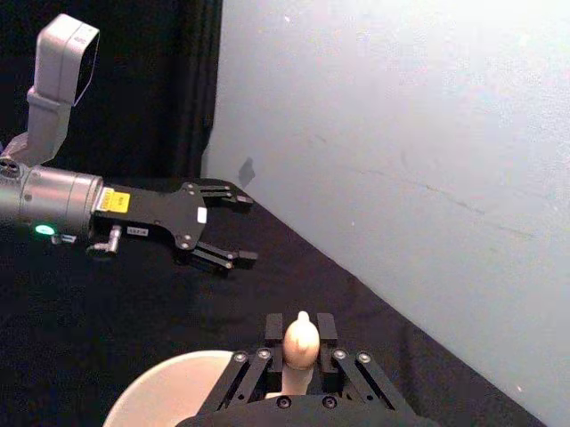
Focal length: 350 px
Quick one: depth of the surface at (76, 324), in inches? Roughly 13.7 in.
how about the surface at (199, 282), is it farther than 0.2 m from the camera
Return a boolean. True
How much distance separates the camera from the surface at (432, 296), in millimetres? About 460 mm.
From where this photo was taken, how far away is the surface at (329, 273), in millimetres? Close to 551 mm.
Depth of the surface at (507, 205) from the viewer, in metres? The depth is 0.383 m.
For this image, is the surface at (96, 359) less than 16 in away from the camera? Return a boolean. True
